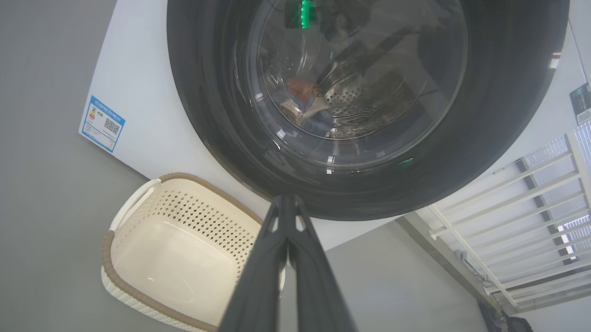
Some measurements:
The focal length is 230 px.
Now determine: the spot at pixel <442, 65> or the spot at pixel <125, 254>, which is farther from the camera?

the spot at pixel <125, 254>

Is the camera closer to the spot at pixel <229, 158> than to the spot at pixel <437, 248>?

yes

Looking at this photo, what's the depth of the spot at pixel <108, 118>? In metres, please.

about 0.402 m

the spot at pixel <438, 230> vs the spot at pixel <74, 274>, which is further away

the spot at pixel <438, 230>

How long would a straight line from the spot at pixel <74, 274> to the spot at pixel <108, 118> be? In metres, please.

about 0.264 m

